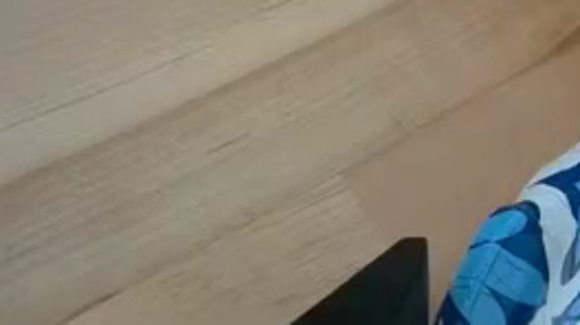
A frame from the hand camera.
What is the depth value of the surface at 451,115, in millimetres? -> 168 mm
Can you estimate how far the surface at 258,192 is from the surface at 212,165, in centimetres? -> 1.1 cm
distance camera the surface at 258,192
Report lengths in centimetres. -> 15.5 cm
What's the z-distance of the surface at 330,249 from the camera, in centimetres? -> 15.0 cm
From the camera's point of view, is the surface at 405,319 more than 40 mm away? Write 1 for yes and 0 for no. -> 1
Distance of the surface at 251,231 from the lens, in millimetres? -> 151 mm
